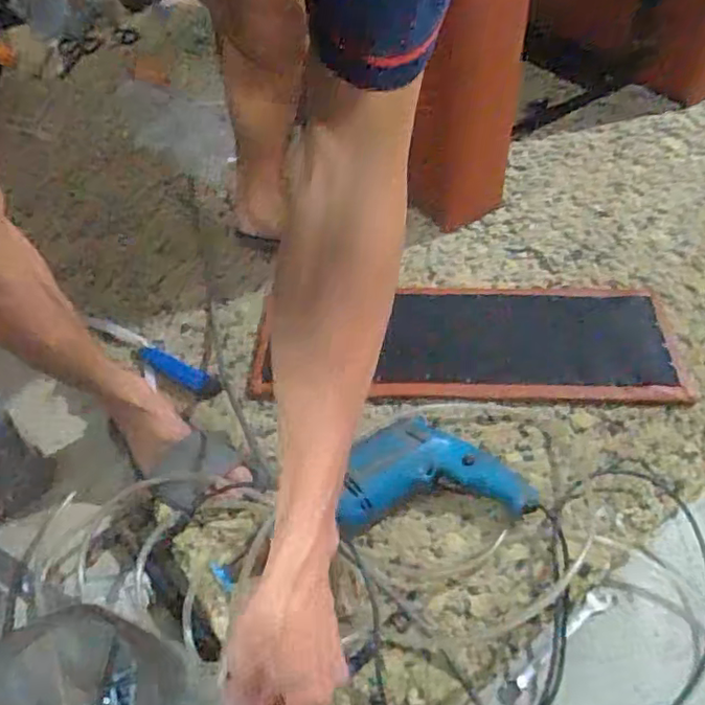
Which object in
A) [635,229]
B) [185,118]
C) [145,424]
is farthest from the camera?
[185,118]

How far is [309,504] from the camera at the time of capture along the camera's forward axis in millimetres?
416

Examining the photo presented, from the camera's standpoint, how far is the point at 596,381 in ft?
3.03

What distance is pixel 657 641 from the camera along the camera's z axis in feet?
2.37

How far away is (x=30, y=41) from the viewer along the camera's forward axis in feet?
5.85

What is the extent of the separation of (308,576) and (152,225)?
3.058 feet

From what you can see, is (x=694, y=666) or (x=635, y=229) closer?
(x=694, y=666)

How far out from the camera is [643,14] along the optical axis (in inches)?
57.96

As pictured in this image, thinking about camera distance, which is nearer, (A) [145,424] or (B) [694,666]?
(B) [694,666]

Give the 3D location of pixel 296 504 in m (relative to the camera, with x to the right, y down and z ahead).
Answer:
(-0.036, 0.099, 0.419)

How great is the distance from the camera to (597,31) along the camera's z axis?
147.3cm

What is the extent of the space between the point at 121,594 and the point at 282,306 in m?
0.51

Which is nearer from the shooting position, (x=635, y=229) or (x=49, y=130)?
(x=635, y=229)

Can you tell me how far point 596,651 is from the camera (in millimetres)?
718

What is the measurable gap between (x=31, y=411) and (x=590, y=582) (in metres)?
0.82

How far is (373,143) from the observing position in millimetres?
373

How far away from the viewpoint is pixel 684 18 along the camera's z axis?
4.800 ft

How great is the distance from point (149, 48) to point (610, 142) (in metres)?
1.24

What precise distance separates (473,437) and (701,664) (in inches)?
14.04

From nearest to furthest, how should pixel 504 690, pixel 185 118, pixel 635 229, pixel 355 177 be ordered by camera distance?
pixel 355 177 < pixel 504 690 < pixel 635 229 < pixel 185 118

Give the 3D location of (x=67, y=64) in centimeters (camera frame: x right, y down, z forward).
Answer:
(-77.5, -78.4, 173.5)

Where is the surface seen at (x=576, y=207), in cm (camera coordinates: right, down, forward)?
(43.2, -27.9, 121.5)

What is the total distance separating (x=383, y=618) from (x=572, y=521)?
10.07 inches
